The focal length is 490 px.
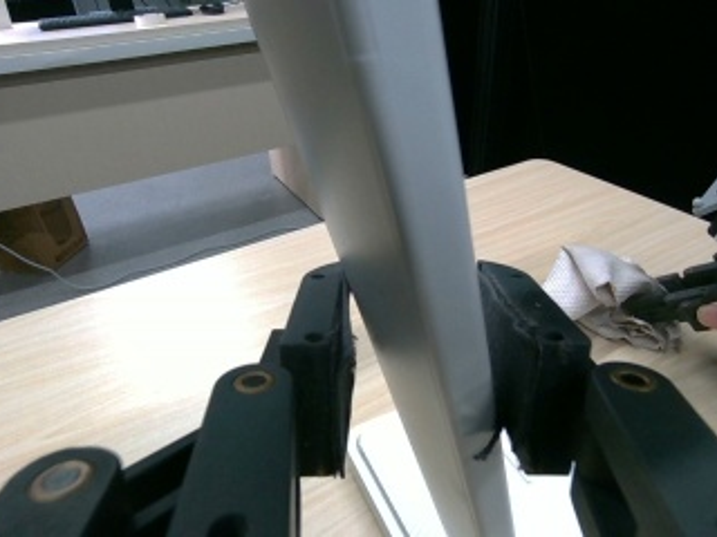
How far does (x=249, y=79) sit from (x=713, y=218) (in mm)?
1490

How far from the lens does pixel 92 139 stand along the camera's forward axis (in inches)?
56.41

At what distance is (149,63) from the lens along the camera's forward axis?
1392 millimetres

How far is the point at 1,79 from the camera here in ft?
4.128

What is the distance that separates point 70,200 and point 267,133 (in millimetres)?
792

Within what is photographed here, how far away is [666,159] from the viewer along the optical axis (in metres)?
1.104

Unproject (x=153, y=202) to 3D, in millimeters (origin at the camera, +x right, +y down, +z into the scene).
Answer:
(-917, -296, 2203)

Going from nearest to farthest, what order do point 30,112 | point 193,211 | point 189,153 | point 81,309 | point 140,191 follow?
point 81,309
point 30,112
point 189,153
point 193,211
point 140,191

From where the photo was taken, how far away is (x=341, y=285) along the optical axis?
3.82 inches

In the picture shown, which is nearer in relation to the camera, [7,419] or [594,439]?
[594,439]

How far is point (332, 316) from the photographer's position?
8.3 cm

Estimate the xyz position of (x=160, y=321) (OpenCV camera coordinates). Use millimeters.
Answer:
(-174, 46, 431)

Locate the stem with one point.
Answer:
(393, 224)

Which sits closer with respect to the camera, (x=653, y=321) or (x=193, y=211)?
(x=653, y=321)

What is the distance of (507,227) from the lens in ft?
1.746

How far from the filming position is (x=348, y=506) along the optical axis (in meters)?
0.277

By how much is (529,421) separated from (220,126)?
165.2 centimetres

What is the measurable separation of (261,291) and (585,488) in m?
0.407
